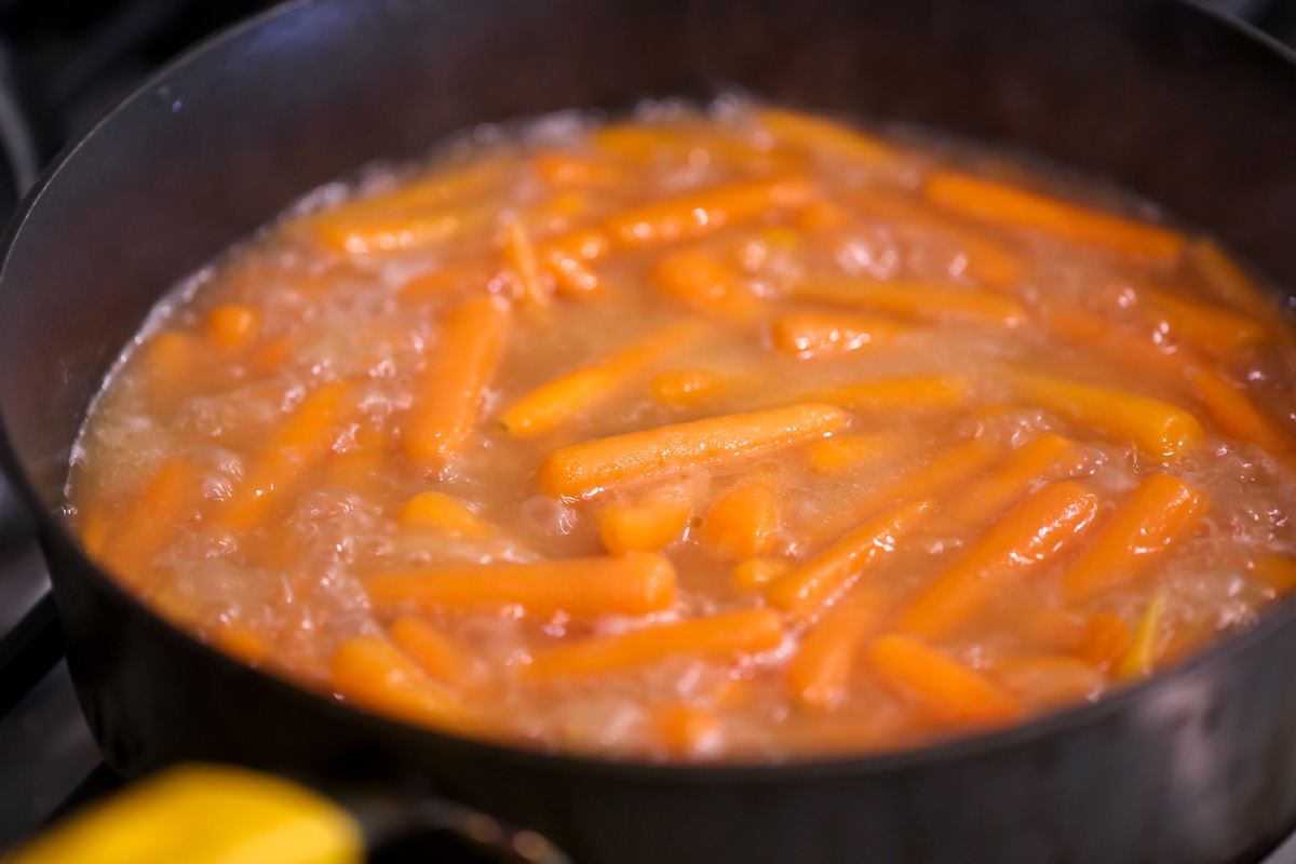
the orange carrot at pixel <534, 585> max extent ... 2 in.
